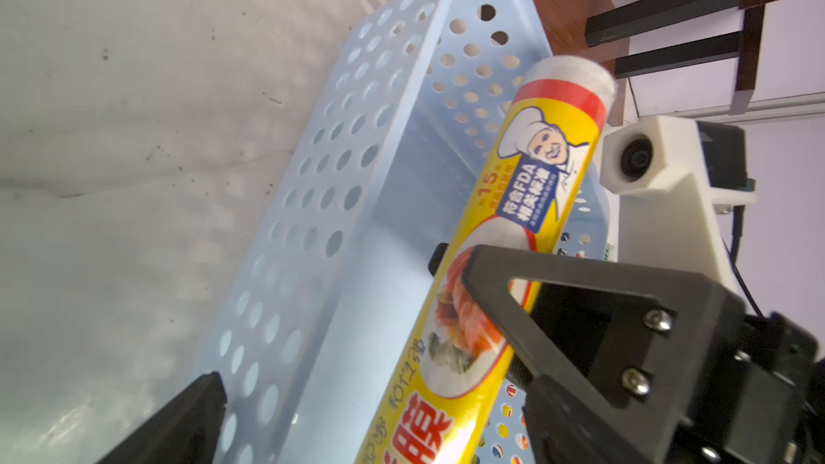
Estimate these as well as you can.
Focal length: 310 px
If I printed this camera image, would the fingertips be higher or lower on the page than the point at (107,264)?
The fingertips are lower in the camera image.
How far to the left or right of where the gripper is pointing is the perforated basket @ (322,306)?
Approximately 0.7 inches to the left.
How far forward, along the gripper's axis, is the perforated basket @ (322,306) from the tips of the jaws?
About 0.3 inches along the axis.
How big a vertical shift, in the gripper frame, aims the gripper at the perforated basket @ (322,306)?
Estimate: 1.0 inches up.
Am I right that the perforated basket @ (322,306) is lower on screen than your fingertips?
No.
